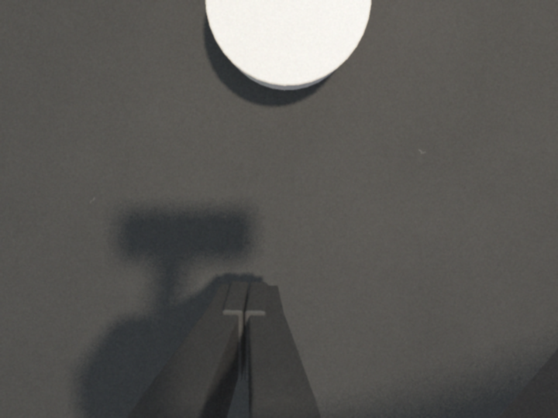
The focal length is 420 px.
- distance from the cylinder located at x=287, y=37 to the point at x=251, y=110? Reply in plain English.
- 4.1cm
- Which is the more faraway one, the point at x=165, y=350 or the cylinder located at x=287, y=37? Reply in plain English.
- The more distant is the point at x=165, y=350.
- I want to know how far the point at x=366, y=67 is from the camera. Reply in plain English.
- The point at x=366, y=67 sits about 18.3cm away.
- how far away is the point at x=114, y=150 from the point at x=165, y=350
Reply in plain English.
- It's about 10.1cm.
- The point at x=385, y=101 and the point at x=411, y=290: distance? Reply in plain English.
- They're about 9.0cm apart.
